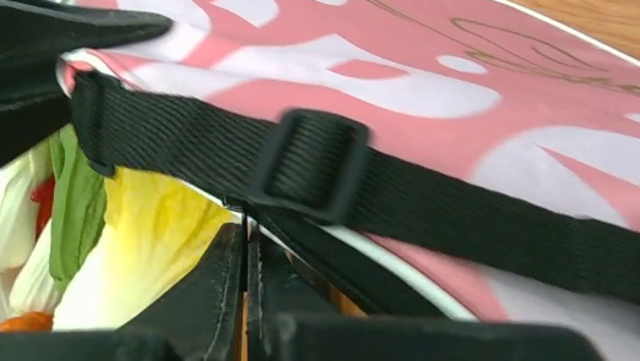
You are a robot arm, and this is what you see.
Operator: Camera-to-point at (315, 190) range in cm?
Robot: 10.5 cm.
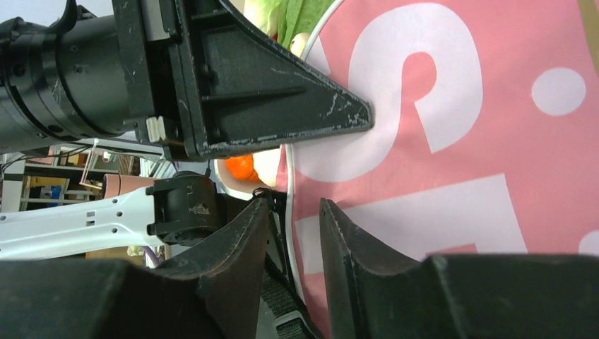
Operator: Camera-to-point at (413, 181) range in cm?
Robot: 15.8 cm.
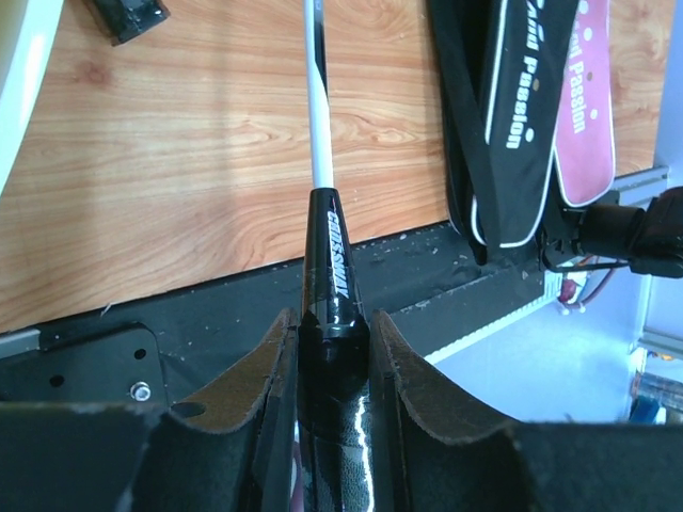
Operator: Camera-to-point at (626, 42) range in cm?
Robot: 56.7 cm.
